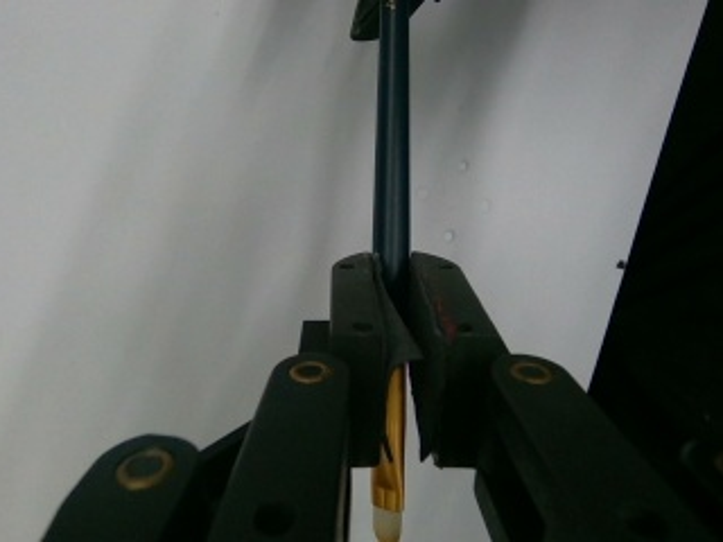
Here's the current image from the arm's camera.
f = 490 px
The estimated depth of pixel [608, 477] from the camera is 0.052 m.
The distance separating pixel [608, 82] and pixel [25, 441] is roughly 0.216 m.
The distance between the lens and pixel [656, 129] is 0.159 m.
distance from pixel [371, 102] to pixel [656, 129] is roughly 0.091 m
